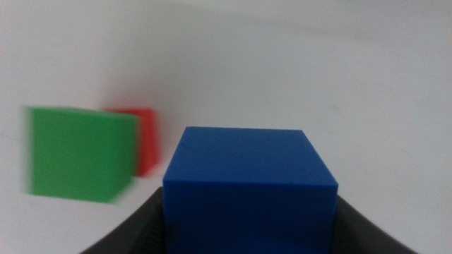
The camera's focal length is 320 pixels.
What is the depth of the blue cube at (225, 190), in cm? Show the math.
True span ≈ 5.2 cm
Edge pixels: (163, 190), (337, 190)
Span in the image = 337 − 163 = 174 px
Depth = focal length × true span / span in the image = 320 × 5.2 / 174 = 9.6 cm
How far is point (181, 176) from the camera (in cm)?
9.7
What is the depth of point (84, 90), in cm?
27.6
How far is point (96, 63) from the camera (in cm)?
27.4
